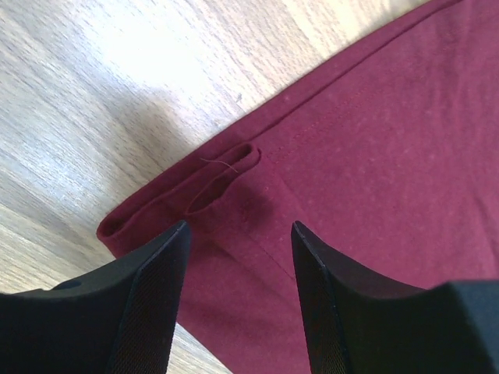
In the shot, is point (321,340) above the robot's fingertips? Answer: No
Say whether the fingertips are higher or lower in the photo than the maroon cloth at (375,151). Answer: Lower
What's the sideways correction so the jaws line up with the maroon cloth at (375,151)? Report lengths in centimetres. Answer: Right 8.2 centimetres
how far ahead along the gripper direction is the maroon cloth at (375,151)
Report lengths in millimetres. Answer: 57 millimetres
